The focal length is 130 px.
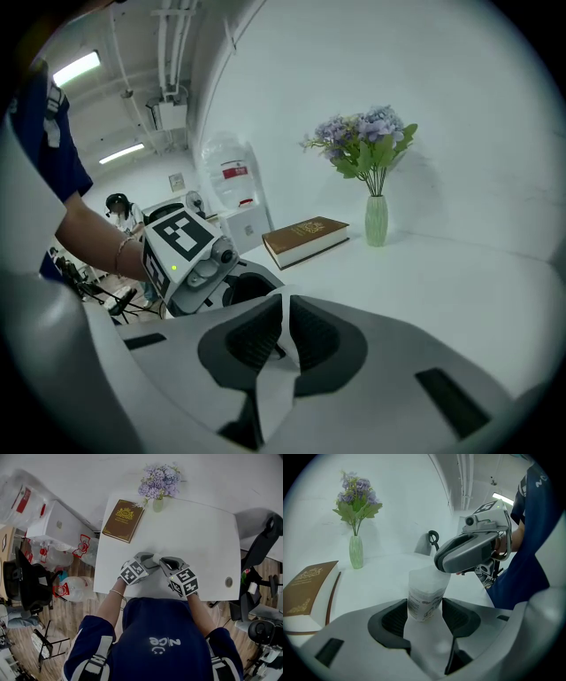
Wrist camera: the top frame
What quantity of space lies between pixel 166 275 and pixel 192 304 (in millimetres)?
40

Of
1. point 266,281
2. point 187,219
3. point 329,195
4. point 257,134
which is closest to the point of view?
point 187,219

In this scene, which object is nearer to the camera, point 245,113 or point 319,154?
point 319,154

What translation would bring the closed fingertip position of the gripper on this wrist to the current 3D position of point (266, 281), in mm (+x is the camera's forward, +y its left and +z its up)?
(79, 19, -25)

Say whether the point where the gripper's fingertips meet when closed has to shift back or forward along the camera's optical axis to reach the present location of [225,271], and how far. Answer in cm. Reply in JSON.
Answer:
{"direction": "forward", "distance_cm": 5.2}

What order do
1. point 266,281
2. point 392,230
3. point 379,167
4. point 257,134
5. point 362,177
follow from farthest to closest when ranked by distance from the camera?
1. point 257,134
2. point 392,230
3. point 362,177
4. point 379,167
5. point 266,281

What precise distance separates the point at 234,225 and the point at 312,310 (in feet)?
2.75

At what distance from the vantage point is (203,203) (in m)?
4.12

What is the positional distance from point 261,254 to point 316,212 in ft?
1.07

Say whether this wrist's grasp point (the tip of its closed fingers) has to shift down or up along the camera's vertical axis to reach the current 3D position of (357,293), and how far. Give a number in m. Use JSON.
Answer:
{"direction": "down", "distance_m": 0.060}

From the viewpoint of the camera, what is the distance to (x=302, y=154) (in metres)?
0.54

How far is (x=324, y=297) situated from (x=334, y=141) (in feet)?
0.93

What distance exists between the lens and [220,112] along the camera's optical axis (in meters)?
1.09

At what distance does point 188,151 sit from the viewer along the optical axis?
4052 mm

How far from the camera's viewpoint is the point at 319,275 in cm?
27.0

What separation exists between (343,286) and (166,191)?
5874mm

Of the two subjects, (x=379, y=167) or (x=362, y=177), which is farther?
(x=362, y=177)

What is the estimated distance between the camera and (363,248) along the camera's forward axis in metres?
0.32

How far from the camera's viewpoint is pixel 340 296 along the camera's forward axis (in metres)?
0.21

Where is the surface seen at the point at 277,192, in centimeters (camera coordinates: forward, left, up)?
(79.7, 4.6, 21.7)

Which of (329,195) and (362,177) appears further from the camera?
(329,195)

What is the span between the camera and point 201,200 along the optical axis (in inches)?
151.39

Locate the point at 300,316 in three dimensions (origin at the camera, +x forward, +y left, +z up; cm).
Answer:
(8.5, -1.2, -6.3)

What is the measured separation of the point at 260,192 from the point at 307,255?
2.426 ft

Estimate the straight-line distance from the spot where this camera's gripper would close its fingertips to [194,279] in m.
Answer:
0.09

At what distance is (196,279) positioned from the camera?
0.414ft

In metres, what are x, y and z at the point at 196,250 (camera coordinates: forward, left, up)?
(0.129, 0.095, -0.024)
